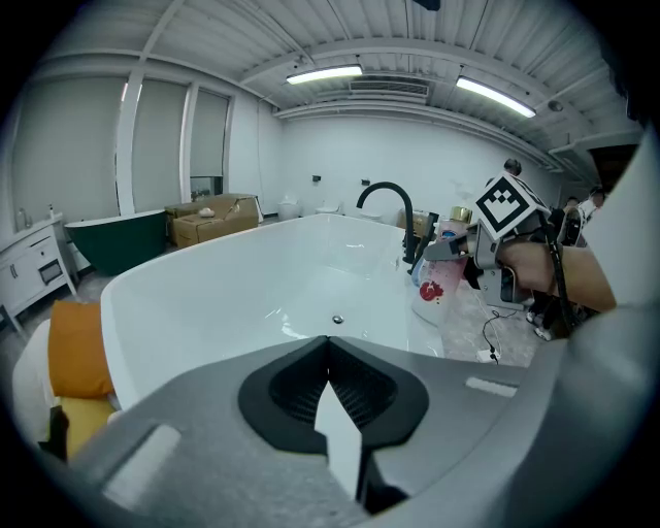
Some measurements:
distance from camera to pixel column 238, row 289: 0.64 metres
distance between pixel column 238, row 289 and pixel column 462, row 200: 3.79 metres
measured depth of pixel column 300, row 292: 1.07 metres
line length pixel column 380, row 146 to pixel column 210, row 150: 3.26 metres
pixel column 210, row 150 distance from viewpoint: 2.06 metres
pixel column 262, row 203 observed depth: 3.48 metres
